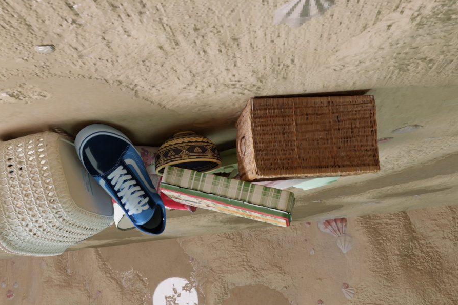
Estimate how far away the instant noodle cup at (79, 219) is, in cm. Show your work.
Edge pixels: (50, 240), (113, 208)
Real size across the view ≈ 17.1 cm
Apparent size = √((113 - 50)² + (240 - 208)²) = 71 px
Focal length ≈ 470 px
Depth = focal length × real size / apparent size = 470 × 17.1 / 71 = 113.2 cm
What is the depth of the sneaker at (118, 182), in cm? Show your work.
Edge pixels: (82, 129), (165, 226)
Real size across the view ≈ 20.7 cm
Apparent size = √((165 - 82)² + (226 - 129)²) = 128 px
Depth = focal length × real size / apparent size = 470 × 20.7 / 128 = 76.0 cm
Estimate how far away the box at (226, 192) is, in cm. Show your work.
Edge pixels: (160, 179), (293, 209)
Real size across the view ≈ 21.7 cm
Apparent size = √((293 - 160)² + (209 - 179)²) = 136 px
Depth = focal length × real size / apparent size = 470 × 21.7 / 136 = 75.0 cm
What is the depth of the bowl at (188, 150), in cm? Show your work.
Edge pixels: (154, 159), (219, 154)
Real size across the view ≈ 11.1 cm
Apparent size = √((219 - 154)² + (159 - 154)²) = 65 px
Depth = focal length × real size / apparent size = 470 × 11.1 / 65 = 80.3 cm
